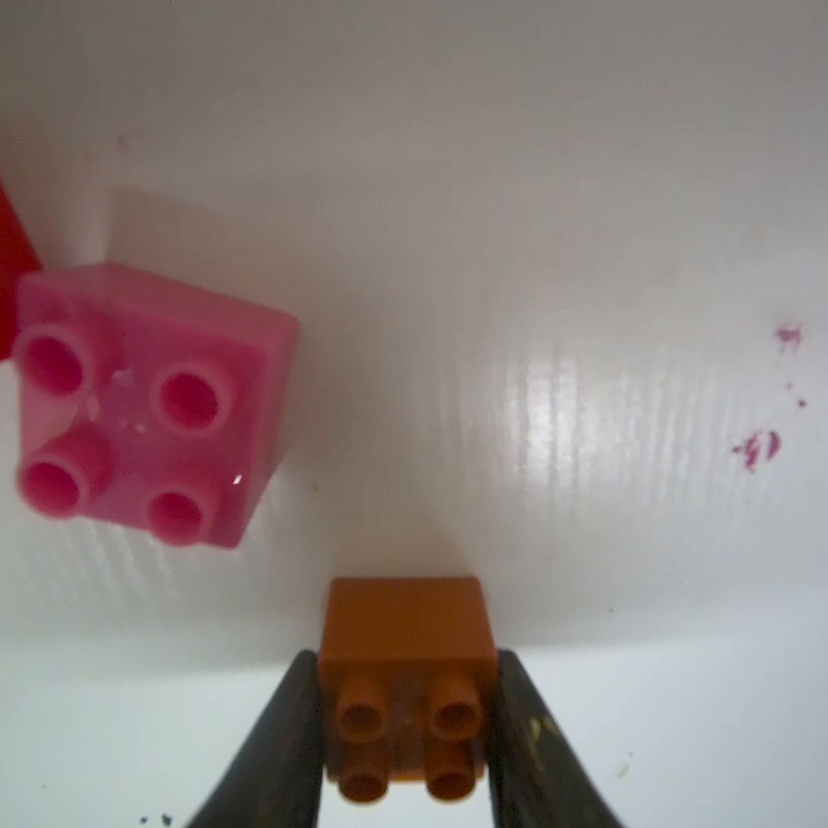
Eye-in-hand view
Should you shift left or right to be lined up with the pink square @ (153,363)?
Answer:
left
